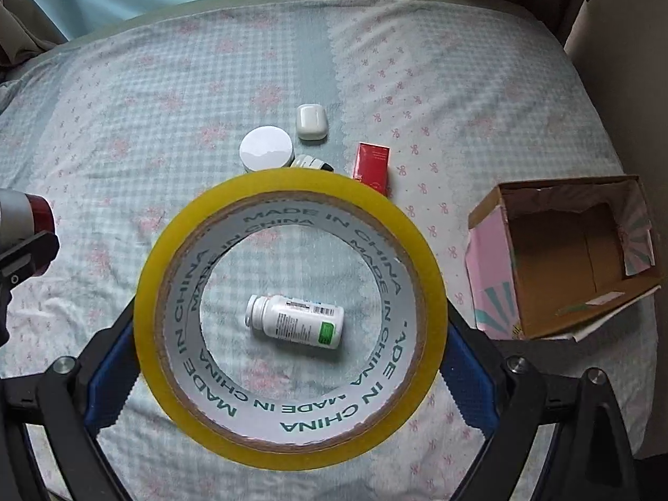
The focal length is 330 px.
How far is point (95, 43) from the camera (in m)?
0.630
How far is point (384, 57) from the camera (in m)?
0.513
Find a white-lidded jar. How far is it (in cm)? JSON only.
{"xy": [266, 150], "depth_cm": 40.9}
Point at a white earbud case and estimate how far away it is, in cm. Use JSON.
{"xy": [312, 121], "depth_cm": 45.8}
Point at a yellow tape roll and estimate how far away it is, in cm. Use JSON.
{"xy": [159, 292], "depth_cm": 8.9}
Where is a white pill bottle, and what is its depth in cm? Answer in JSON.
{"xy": [295, 321], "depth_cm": 33.3}
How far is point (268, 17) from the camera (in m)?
0.575
